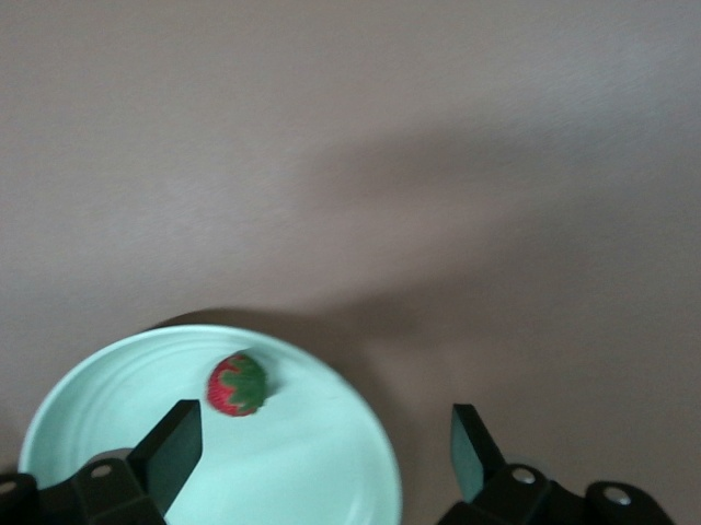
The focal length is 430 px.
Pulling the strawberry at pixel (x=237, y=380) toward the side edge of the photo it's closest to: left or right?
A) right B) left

B

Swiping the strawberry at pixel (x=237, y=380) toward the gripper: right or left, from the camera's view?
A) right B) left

A

